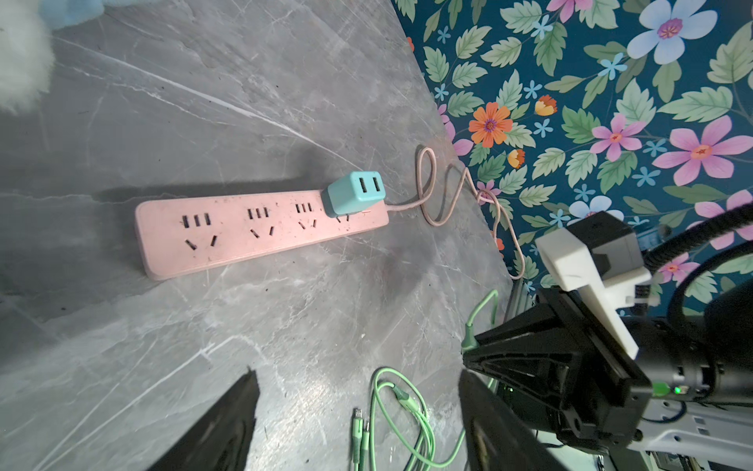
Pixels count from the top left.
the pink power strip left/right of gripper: left
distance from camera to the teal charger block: 22 centimetres
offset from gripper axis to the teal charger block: left 1 centimetre; up 2 centimetres
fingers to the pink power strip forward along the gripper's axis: 9 centimetres
